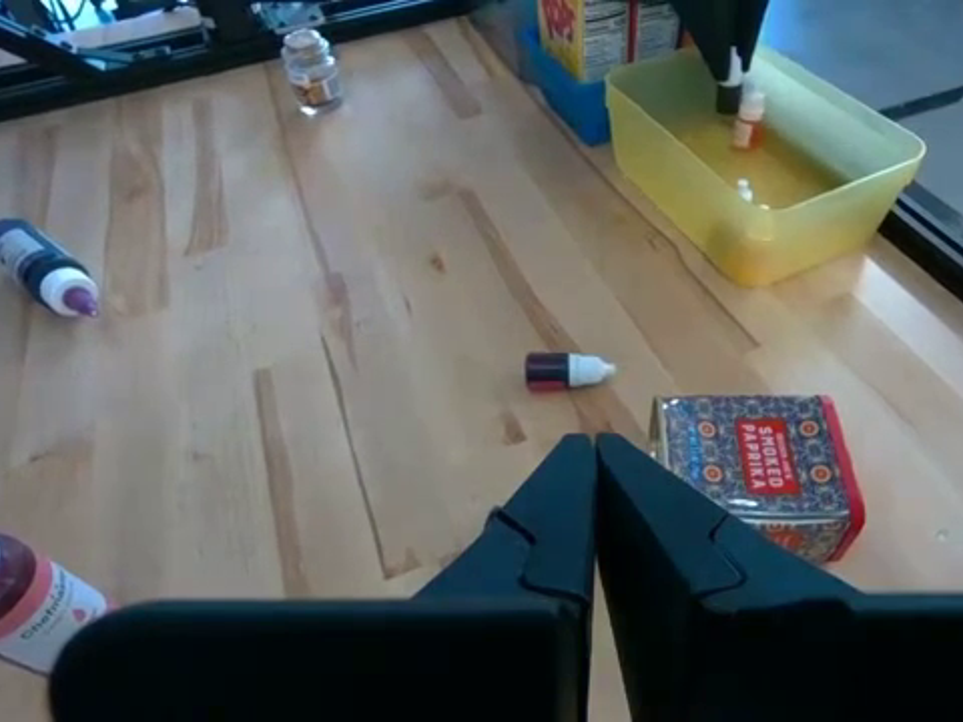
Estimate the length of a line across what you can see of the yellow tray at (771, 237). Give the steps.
Real span ≈ 20.2 cm
Edges: (609, 78), (870, 235)
Apparent span = √((870 - 609)² + (235 - 78)²) = 305 px
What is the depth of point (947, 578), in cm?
28.5
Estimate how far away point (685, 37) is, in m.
0.482
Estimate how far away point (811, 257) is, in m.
0.388
